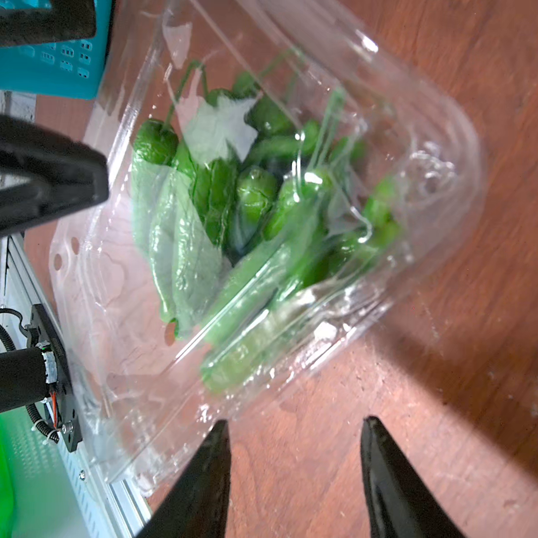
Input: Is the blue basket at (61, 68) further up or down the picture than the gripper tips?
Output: Up
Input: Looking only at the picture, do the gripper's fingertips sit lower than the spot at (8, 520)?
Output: No
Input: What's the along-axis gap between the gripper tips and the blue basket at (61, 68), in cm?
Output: 22.5 centimeters
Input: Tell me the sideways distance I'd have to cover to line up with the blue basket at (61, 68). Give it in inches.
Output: Left 7.9 inches
